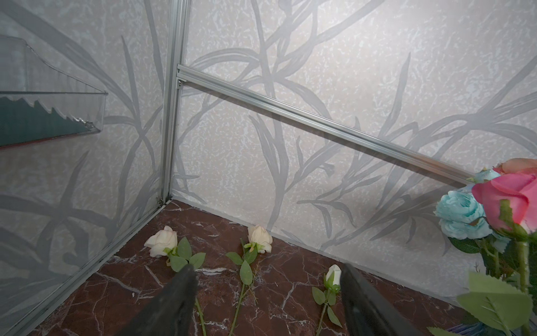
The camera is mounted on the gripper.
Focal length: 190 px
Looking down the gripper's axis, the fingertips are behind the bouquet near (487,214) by 6 inches.
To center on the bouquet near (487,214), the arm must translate right.
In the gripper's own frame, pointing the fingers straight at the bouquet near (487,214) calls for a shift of 12 inches to the right and 3 inches down.
